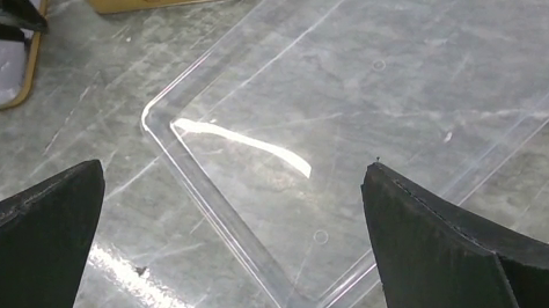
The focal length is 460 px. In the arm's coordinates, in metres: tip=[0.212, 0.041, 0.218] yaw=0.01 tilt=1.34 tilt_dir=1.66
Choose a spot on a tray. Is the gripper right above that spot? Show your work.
Tray: pixel (431, 36)
Going straight down, the gripper lands at: (336, 261)
Offset right in the picture ≈ 0.094 m
Offset up in the picture ≈ 0.177 m
Picture right, in the arm's axes = (cos(yaw), sin(yaw)) = (cos(0.01), sin(0.01)) = (1.000, 0.010)
Picture up, in the arm's axes = (-sin(yaw), cos(yaw)) = (-0.010, 1.000)
Move = offset right * picture right + offset up * picture up = 0.094 * (1.000, 0.010) + 0.177 * (-0.010, 1.000) = (0.092, 0.178) m
New position = tip + move = (0.212, 0.041) + (0.092, 0.178) = (0.304, 0.219) m
Length of the move = sqrt(0.092^2 + 0.178^2) = 0.200 m
Lined up (within 0.02 m)? 0.200 >= 0.02, so no
